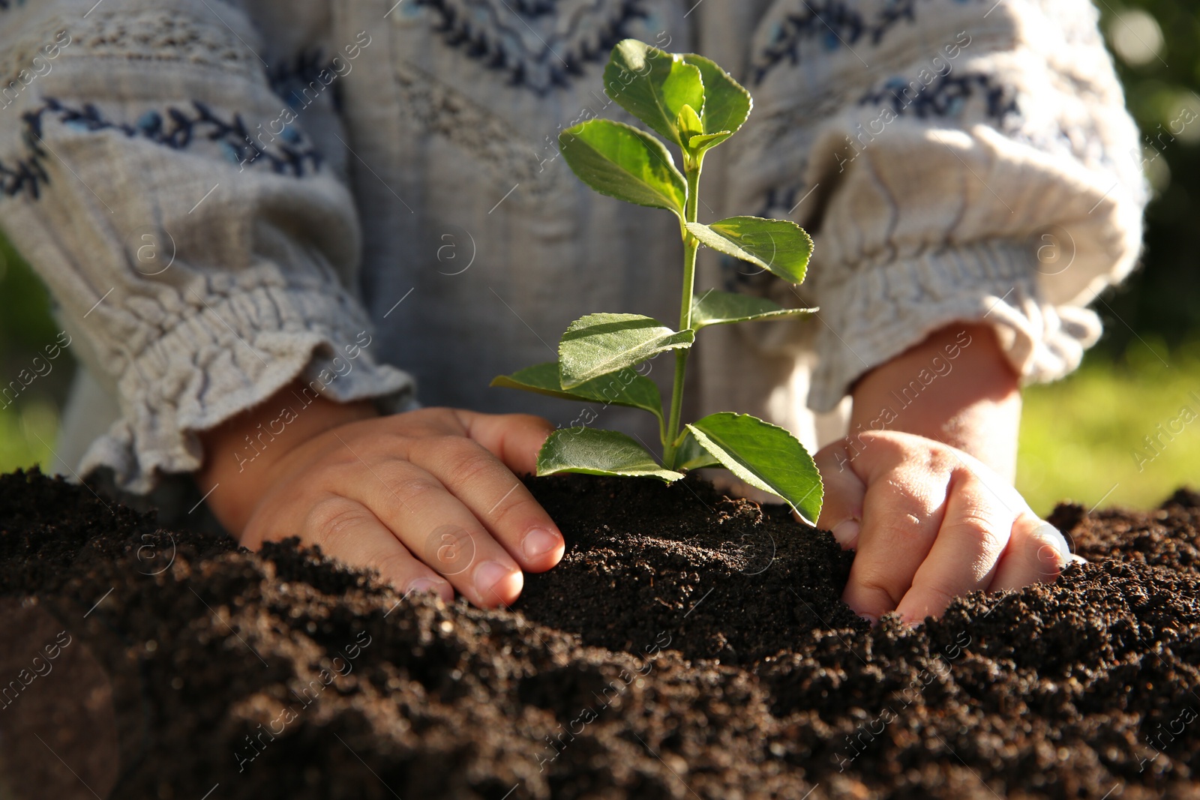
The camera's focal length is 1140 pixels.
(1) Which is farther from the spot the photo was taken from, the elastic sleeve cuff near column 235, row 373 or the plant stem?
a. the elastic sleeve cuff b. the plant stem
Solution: a
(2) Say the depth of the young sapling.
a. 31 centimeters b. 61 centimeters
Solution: a
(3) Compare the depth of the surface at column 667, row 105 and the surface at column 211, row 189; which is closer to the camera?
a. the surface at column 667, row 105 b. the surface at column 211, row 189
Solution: a
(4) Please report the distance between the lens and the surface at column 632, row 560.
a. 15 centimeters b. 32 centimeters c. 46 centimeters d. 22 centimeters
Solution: b
